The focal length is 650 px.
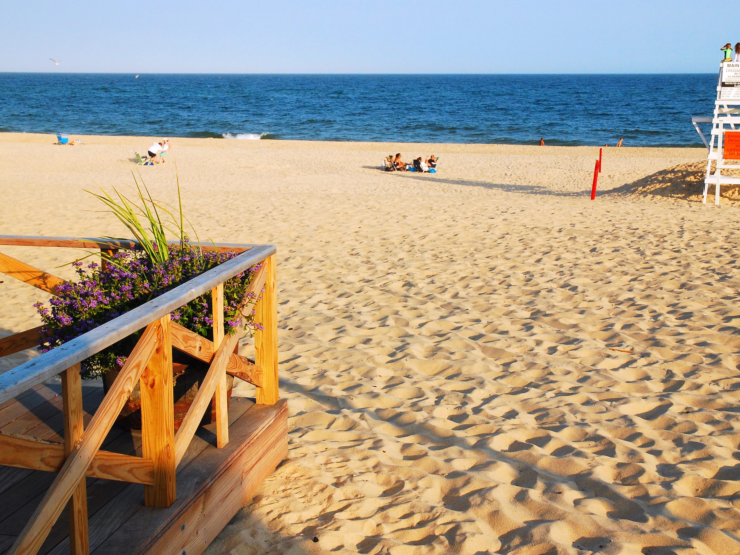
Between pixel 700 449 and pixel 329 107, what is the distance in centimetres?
5473

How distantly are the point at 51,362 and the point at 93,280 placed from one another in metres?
1.42

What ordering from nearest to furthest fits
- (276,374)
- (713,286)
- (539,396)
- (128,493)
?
(128,493), (276,374), (539,396), (713,286)

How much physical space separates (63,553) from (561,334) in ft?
13.3

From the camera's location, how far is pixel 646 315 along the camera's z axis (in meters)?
5.61

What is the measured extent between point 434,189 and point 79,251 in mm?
8550

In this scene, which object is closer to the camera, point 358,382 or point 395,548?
point 395,548

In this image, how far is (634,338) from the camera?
5.08 m

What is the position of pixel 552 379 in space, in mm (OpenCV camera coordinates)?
(1250, 700, 4418)

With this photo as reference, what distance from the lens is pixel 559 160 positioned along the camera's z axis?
22.2m

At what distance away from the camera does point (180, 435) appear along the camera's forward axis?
2442 mm

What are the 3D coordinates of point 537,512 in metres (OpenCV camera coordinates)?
(0.76, 1.06, 2.91)

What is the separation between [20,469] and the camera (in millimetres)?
2666

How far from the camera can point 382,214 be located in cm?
1068

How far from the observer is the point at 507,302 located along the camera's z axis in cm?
605

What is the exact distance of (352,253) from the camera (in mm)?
8044

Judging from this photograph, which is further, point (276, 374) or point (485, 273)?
point (485, 273)

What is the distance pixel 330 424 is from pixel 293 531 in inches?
43.0

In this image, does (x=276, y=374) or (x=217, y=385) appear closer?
(x=217, y=385)

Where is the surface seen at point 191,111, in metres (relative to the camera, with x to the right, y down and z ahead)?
(-13.35, -12.44, 48.76)

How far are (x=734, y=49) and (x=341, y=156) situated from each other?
13029 mm

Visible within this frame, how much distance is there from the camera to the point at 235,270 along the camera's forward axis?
2.78 metres

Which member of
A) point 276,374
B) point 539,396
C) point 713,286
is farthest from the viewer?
point 713,286
